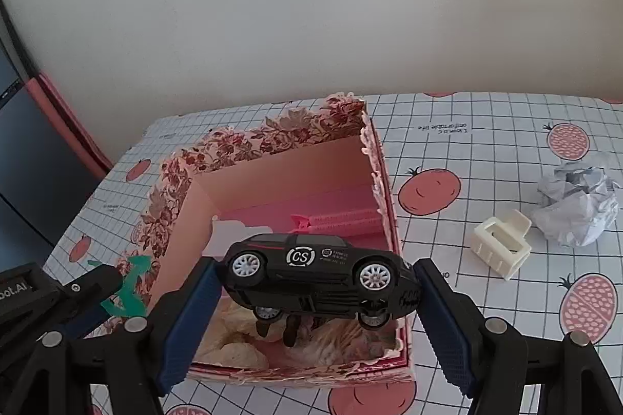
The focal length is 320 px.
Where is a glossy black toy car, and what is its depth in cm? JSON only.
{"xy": [317, 277], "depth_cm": 9.0}
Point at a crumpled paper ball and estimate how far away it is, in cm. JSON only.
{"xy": [577, 205], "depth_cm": 19.6}
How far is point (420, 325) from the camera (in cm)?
23.5
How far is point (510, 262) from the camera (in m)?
0.218
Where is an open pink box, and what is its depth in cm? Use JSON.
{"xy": [287, 174], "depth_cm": 35.6}
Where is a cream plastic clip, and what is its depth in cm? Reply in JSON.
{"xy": [502, 243], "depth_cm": 23.1}
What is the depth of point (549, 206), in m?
0.221
